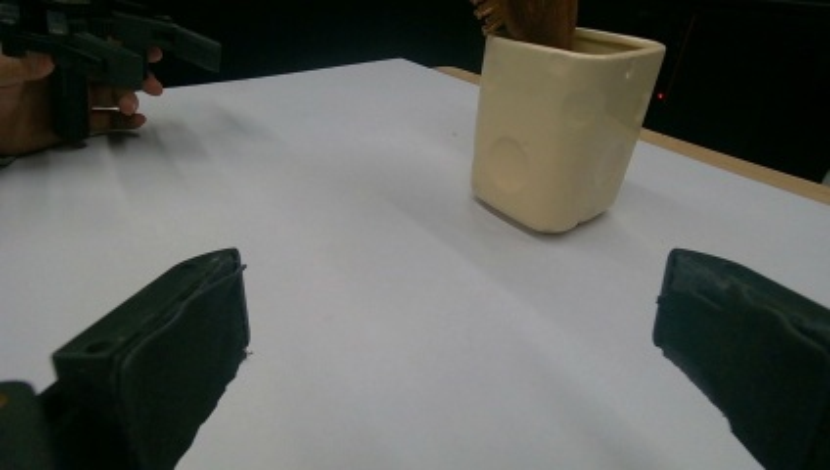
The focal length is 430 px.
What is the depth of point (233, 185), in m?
0.317
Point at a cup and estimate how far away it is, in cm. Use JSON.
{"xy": [562, 128], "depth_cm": 22.2}
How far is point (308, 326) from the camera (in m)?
0.203
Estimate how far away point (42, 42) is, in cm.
30.0
